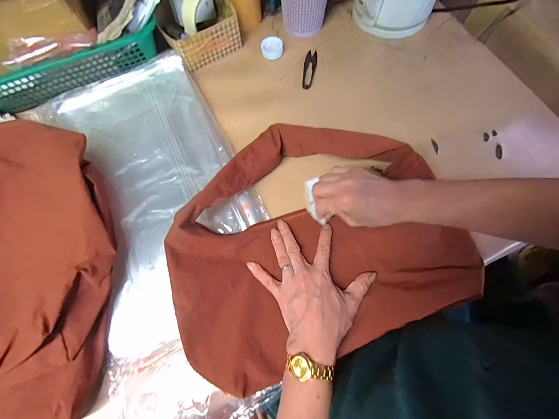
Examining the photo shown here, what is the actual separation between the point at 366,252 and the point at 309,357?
157mm

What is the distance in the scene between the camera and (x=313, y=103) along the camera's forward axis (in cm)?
46.4

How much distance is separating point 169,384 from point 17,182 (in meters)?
0.358

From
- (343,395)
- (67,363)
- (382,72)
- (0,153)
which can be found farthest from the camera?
(382,72)

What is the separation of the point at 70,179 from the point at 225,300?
10.48 inches

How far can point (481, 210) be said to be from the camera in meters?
0.283

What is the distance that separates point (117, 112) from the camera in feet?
1.404

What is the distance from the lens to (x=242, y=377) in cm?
28.4

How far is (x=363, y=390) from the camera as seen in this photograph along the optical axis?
0.242 metres

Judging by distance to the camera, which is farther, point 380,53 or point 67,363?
point 380,53

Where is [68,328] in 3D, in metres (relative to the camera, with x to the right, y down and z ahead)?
(-0.248, 0.140, 0.291)

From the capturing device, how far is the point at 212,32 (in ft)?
1.456

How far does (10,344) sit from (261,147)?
39.3 centimetres

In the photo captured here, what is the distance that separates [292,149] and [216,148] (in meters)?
0.127

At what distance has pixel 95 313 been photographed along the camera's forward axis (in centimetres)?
30.6

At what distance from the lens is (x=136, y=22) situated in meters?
0.402

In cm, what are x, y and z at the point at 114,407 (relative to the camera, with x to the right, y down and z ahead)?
(-19.9, 23.9, 29.9)

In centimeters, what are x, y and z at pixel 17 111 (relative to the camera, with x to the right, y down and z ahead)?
(-48.1, -17.9, 45.4)

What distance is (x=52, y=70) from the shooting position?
16.19 inches

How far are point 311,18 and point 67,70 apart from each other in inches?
17.61

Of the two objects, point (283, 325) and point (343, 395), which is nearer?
point (343, 395)

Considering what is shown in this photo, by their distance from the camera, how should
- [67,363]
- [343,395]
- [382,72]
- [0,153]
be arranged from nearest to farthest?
1. [343,395]
2. [67,363]
3. [0,153]
4. [382,72]
